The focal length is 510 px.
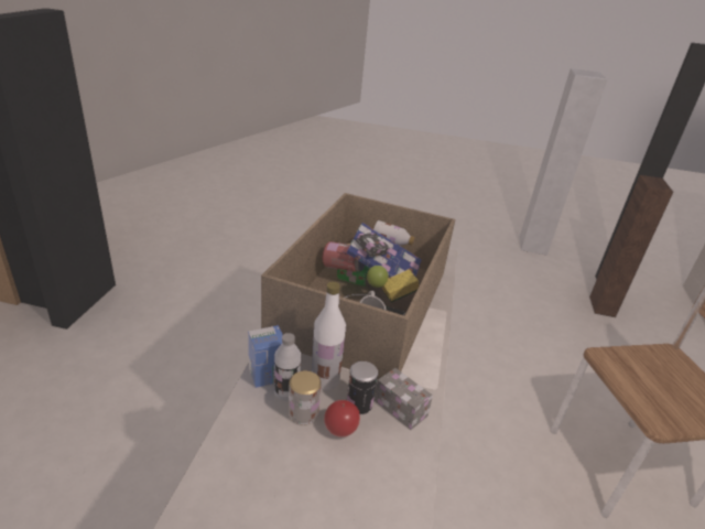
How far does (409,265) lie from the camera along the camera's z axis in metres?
1.657

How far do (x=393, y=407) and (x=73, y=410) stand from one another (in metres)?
1.525

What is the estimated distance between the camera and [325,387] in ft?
4.307

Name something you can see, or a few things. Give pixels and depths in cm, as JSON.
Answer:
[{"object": "jar", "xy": [340, 258], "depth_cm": 162.0}, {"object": "bottle", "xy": [393, 234], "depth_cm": 168.4}, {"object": "box", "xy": [403, 398], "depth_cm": 121.7}]

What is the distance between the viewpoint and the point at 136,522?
5.663ft

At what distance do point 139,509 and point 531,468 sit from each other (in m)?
1.482

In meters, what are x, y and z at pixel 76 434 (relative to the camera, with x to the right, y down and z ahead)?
(-1.081, 0.668, 1.995)

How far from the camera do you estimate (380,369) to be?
4.423ft

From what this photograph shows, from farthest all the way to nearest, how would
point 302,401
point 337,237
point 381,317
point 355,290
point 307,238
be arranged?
point 337,237 → point 355,290 → point 307,238 → point 381,317 → point 302,401

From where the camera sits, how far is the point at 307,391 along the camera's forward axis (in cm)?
116.1

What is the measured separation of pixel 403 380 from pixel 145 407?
4.456 ft

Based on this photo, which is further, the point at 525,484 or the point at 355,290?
the point at 525,484

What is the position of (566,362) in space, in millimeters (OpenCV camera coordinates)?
(1089, 497, 2630)

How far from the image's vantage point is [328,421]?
1167mm

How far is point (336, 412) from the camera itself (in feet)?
3.822

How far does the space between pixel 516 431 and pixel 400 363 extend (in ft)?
3.792

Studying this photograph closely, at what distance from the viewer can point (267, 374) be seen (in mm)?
1291

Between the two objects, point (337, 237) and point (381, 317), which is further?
point (337, 237)
